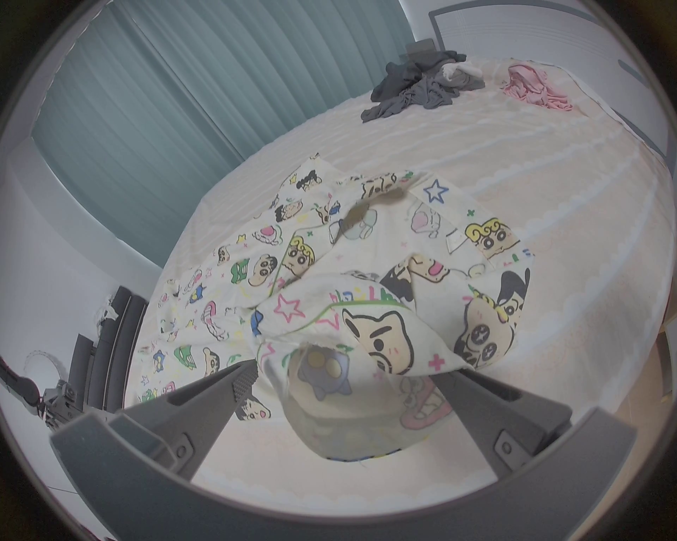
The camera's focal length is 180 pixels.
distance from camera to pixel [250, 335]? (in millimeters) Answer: 143 millimeters
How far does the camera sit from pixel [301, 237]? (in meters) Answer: 0.215 meters
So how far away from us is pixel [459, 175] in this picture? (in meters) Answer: 0.183 meters
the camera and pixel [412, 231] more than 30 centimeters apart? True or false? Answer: false
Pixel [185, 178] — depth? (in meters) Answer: 1.186 meters
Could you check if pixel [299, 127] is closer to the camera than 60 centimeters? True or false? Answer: false
